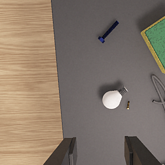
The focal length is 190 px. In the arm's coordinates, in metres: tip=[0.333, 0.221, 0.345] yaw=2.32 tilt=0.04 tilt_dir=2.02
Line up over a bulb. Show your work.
Bulb: pixel (113, 98)
Where the gripper would land: (93, 75)
Gap right in the image ≈ 0.040 m
Gap up in the image ≈ -0.041 m
Image right, in the arm's axes = (cos(yaw), sin(yaw)) = (cos(2.32), sin(2.32)) = (-0.681, 0.732)
Image up, in the arm's axes = (-sin(yaw), cos(yaw)) = (-0.732, -0.681)
Move = gap right × image right + gap up × image up = 0.040 × (-0.681, 0.732) + (-0.041) × (-0.732, -0.681) = (0.003, 0.057) m
Goal = tip + move = (0.333, 0.221) + (0.003, 0.057) = (0.336, 0.278) m
Length of the move = √(0.003² + 0.057²) = 0.057 m
Lined up before moving (within 0.02 m)? 0.057 ≥ 0.02, so no
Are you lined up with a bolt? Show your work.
Bolt: pixel (108, 32)
Where the gripper would land: (93, 75)
Gap right in the image ≈ 0.032 m
Gap up in the image ≈ 0.085 m
Image right, in the arm's axes = (cos(yaw), sin(yaw)) = (cos(2.32), sin(2.32)) = (-0.681, 0.732)
Image up, in the arm's axes = (-sin(yaw), cos(yaw)) = (-0.732, -0.681)
Move = gap right × image right + gap up × image up = 0.032 × (-0.681, 0.732) + 0.085 × (-0.732, -0.681) = (-0.084, -0.034) m
Goal = tip + move = (0.333, 0.221) + (-0.084, -0.034) = (0.249, 0.187) m
Length of the move = √((-0.084)² + (-0.034)²) = 0.091 m
Lined up (within 0.02 m)? 0.091 ≥ 0.02, so no
